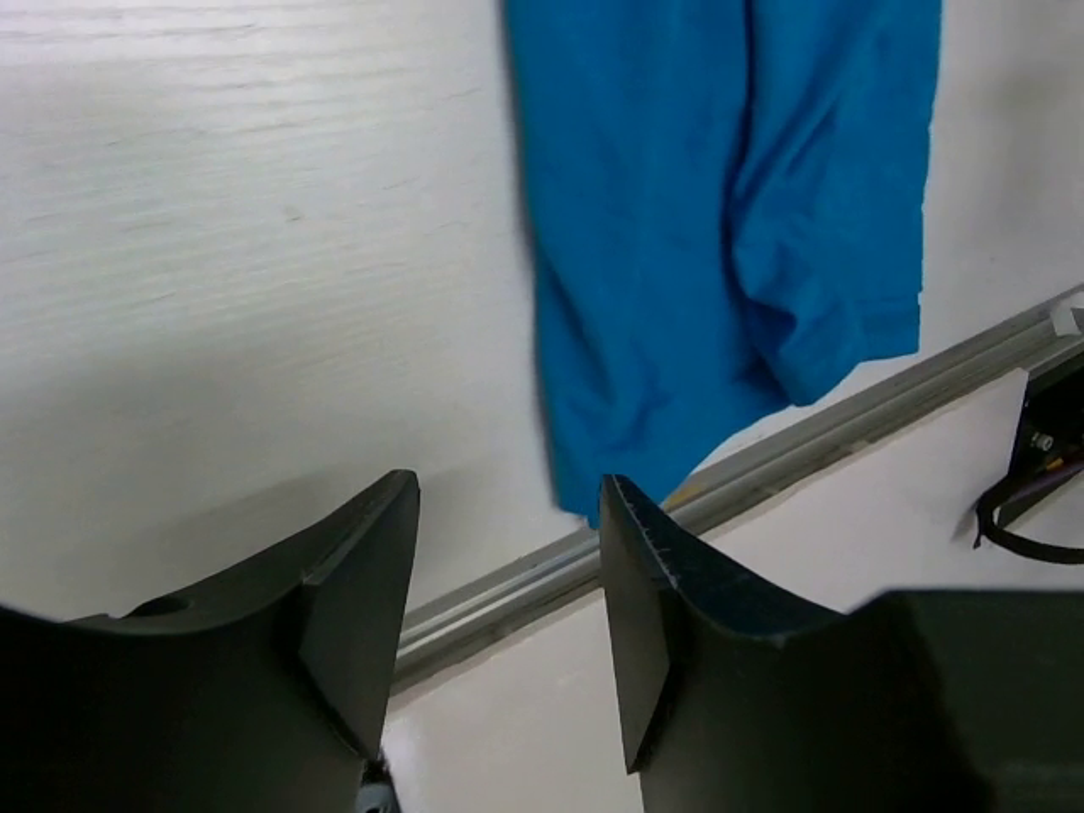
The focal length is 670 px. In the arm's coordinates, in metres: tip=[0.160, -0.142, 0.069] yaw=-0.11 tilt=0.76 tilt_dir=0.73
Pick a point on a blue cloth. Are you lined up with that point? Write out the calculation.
Blue cloth: at (729, 151)
Spot straight below the gripper: (404, 409)
Offset right in the image ≈ 0.120 m
Offset up in the image ≈ 0.074 m
Image right, in the arm's axes = (cos(yaw), sin(yaw)) = (cos(-0.11), sin(-0.11)) = (0.994, -0.110)
Image up, in the arm's axes = (-sin(yaw), cos(yaw)) = (0.110, 0.994)
Move = offset right × image right + offset up × image up = 0.120 × (0.994, -0.110) + 0.074 × (0.110, 0.994) = (0.127, 0.060) m
New position = tip + move = (0.160, -0.142) + (0.127, 0.060) = (0.287, -0.082) m
Distance to move = √(0.127² + 0.060²) = 0.140 m
Lined up (within 0.02 m)? 0.140 ≥ 0.02, so no
